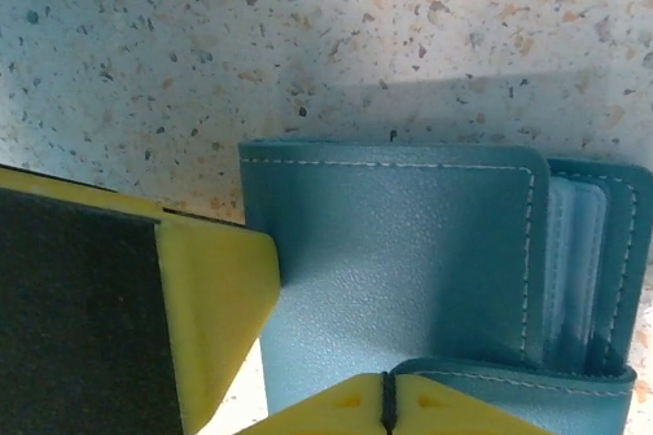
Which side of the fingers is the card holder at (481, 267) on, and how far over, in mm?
18 millimetres right
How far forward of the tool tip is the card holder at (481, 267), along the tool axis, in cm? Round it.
Approx. 2 centimetres
